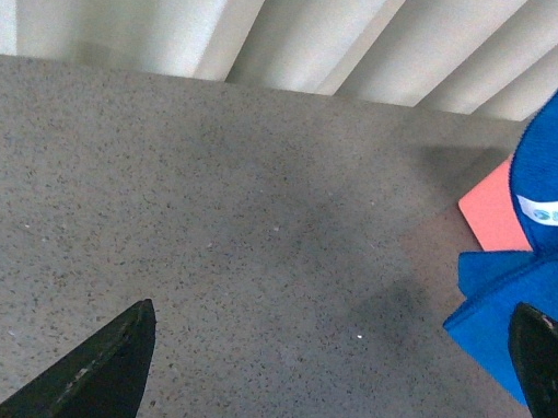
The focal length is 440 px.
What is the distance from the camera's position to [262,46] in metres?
0.49

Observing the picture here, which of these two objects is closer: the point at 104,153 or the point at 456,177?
the point at 104,153

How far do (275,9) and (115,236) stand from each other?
288 mm

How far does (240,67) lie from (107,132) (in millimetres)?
196

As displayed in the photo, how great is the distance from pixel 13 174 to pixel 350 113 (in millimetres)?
389

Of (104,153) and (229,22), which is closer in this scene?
(104,153)

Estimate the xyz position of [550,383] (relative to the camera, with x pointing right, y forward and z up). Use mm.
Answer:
(53, 82, -34)

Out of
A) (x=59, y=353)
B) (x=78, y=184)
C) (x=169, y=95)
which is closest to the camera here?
(x=59, y=353)

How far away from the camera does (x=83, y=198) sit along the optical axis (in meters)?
0.32

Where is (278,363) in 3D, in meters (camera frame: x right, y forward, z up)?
(0.000, 0.322, -0.116)

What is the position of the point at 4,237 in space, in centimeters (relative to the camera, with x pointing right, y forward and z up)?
(-17.6, 28.2, -1.9)

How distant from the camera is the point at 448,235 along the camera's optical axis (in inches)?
20.06

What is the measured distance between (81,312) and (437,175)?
0.46 m

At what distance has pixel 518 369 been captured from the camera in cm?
9.3

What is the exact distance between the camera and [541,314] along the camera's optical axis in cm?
9.0

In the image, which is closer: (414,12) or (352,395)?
(352,395)

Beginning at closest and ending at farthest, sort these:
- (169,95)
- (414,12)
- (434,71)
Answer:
(169,95)
(414,12)
(434,71)

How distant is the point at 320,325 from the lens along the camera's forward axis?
35.8 centimetres

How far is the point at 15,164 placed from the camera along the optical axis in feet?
1.03

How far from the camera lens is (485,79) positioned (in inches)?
25.37

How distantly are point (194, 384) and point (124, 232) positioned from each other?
0.395ft

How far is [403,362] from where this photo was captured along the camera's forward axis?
1.233ft
